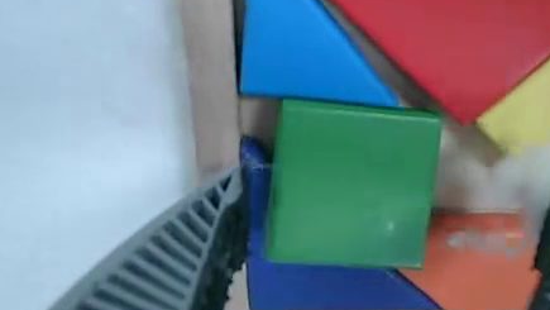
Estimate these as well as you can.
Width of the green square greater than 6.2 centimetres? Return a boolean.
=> False
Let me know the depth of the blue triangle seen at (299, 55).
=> Around 12.2 centimetres
